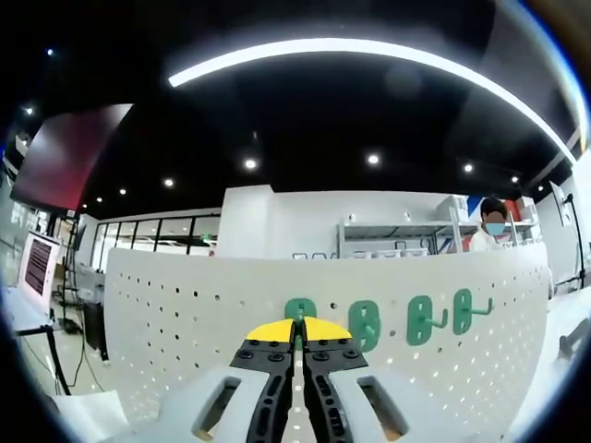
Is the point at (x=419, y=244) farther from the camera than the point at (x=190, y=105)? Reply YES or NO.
YES.
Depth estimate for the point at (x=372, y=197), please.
9.2 ft.
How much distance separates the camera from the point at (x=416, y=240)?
8.1 ft.
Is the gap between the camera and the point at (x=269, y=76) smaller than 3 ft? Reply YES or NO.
NO.
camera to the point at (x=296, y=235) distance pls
9.0 ft.
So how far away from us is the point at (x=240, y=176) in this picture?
10.0 ft.
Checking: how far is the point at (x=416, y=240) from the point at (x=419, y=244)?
0.2 ft.
